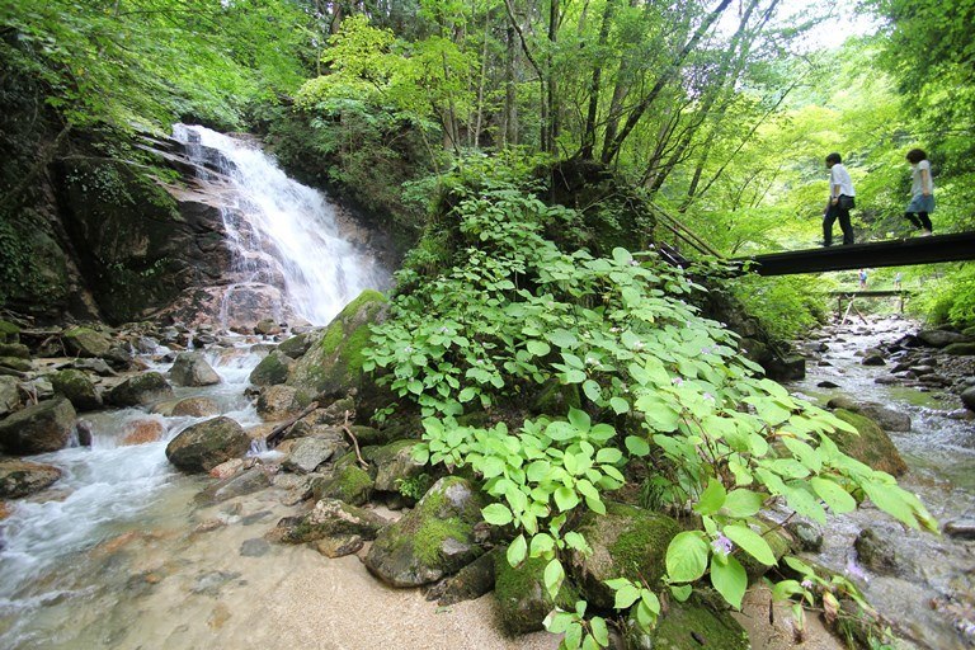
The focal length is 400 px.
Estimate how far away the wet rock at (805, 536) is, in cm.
288.7
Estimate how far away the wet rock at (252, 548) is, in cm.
284.0
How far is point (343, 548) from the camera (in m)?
2.727
